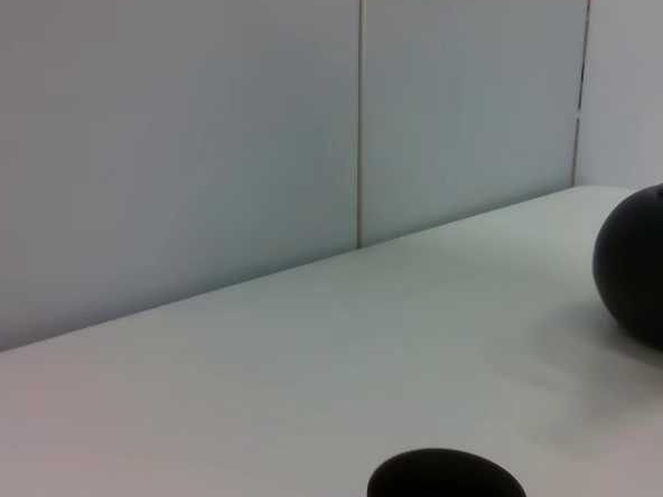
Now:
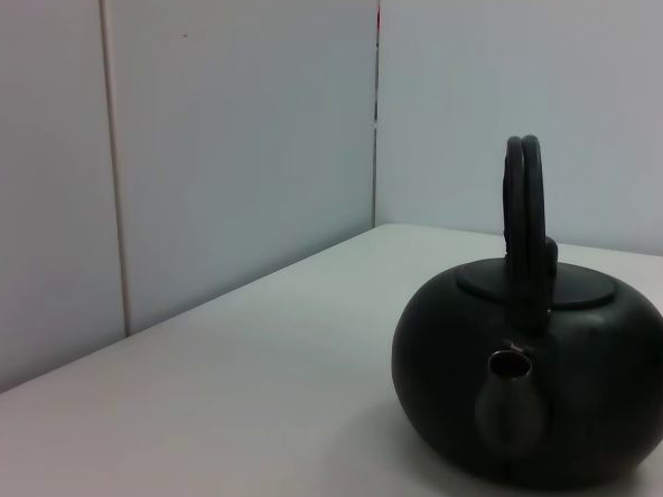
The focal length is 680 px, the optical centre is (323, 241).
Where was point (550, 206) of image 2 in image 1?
out of view
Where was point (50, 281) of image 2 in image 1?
[311, 195]
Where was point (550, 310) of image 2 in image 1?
out of view
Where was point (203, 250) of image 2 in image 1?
[421, 187]
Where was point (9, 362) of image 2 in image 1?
[280, 252]
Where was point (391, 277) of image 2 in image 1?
[590, 223]
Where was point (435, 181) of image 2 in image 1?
[640, 143]
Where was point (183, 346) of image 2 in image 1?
[405, 258]
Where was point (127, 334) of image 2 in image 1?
[359, 246]
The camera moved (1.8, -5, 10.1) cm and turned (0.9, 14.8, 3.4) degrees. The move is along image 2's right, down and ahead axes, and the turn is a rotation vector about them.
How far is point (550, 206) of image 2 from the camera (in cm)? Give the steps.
In image 1: out of view, so can't triangulate
Depth ~ 73.5 cm
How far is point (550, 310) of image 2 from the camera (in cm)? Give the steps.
In image 1: out of view, so can't triangulate
Depth ~ 29.1 cm
